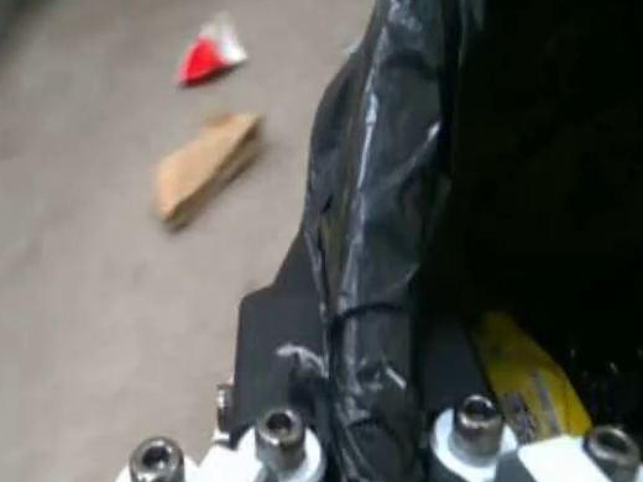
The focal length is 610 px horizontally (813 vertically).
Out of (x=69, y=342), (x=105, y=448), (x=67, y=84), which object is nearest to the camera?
(x=105, y=448)

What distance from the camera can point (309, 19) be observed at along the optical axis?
3.918 ft

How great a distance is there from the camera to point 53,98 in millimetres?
1074

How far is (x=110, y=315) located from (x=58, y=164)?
12.76 inches

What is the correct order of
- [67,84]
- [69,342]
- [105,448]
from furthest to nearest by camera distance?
1. [67,84]
2. [69,342]
3. [105,448]

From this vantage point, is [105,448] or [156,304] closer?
[105,448]

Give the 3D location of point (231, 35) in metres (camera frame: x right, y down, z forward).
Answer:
(-0.172, -0.291, 1.148)

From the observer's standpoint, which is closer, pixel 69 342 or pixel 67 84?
pixel 69 342

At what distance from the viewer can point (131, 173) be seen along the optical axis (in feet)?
2.895

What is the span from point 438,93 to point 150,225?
72.6 cm

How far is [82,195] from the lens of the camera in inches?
33.50

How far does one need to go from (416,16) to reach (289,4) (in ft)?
3.896

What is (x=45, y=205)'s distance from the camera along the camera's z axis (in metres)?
0.842

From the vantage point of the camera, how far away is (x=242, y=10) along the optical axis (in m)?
1.256

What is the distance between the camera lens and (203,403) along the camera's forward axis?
0.589 m

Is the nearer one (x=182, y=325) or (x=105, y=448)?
(x=105, y=448)

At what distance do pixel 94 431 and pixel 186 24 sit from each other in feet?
2.678

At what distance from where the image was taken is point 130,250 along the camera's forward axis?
0.759 metres

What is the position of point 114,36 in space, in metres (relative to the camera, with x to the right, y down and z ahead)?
(-0.430, -0.318, 1.229)

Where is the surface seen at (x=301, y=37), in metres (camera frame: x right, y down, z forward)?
(-0.041, -0.283, 1.147)

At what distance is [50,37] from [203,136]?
0.602 meters

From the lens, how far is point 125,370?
2.051 ft

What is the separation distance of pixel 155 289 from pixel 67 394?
0.145 metres
